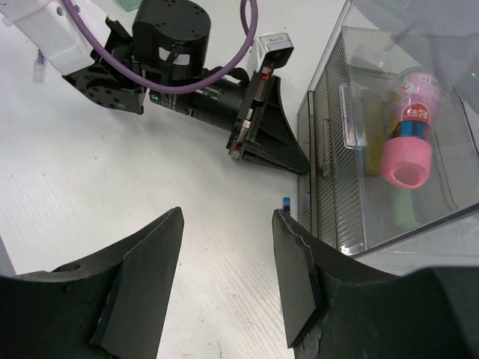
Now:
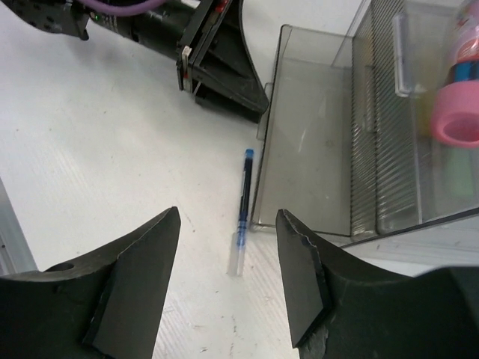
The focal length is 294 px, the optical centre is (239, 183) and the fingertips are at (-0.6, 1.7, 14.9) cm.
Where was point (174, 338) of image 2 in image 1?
out of view
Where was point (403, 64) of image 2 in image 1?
[348, 124]
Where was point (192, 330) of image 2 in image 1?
[181, 358]
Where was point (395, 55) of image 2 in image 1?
[342, 116]
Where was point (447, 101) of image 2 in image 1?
[394, 151]
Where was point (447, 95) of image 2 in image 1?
[394, 146]
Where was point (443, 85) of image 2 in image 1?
[390, 138]
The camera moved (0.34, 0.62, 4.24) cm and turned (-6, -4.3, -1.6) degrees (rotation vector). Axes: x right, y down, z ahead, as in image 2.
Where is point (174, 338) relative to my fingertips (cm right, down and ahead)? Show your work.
Match in image 1: out of view, so can't triangulate
Depth ≈ 28.0 cm
Right of the camera ≈ -6.3 cm
Down from the camera ≈ 14.9 cm
Offset = (right, down, depth) - fingertips = (-6.3, 14.9, 28.0) - (-0.6, 1.7, 14.9) = (-5.7, 13.2, 13.1) cm
If I closed now, would that point be between the fingertips? no
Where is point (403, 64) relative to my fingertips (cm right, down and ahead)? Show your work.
Match in image 1: (348, 124)
Lens distortion: small
Corrected for the turn = (348, 124) rotated by (6, 4.3, 1.6) degrees = (379, 92)
Parallax in y = 92 - 64 = 28 px
Pixels from centre = 92 - 183 = -91 px
Depth = (focal length · move down - pixels from centre · move ahead) / parallax = (294 · 0.62 - (-91) · 4.24) / 28 = (182.28 - (-385.84)) / 28 = 568.12 / 28 = 20.3 cm
Right of the camera ≈ 11.5 cm
Down from the camera ≈ -8.4 cm
Offset = (right, down, depth) - fingertips = (11.5, -8.4, 20.3) - (-0.6, 1.7, 14.9) = (12.1, -10.1, 5.4) cm
If I closed now, would that point be between the fingertips? no
